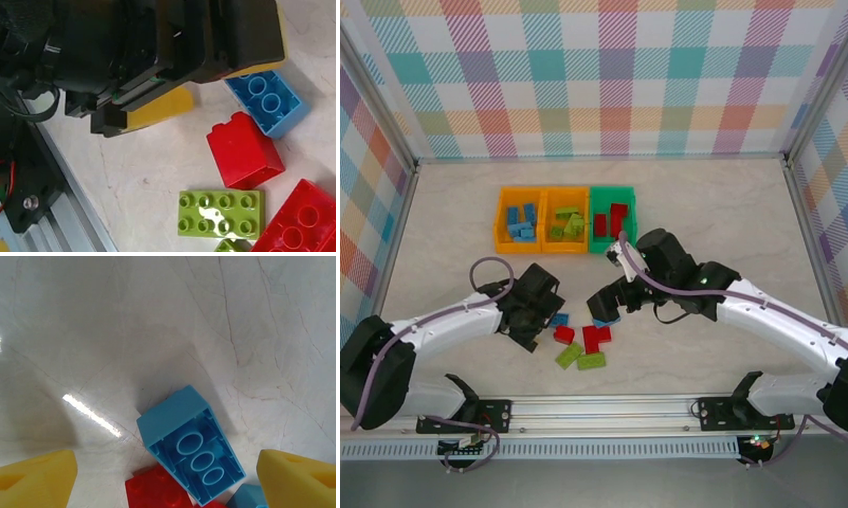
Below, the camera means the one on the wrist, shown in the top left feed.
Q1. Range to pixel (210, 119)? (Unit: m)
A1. 0.320 metres

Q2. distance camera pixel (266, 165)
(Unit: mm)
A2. 254 millimetres

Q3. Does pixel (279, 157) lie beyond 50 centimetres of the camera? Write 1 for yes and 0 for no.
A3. 0

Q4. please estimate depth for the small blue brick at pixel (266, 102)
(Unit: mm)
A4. 274 millimetres

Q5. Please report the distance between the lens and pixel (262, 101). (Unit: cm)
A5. 27.5 centimetres

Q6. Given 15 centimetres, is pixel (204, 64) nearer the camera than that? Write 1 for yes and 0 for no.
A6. 0

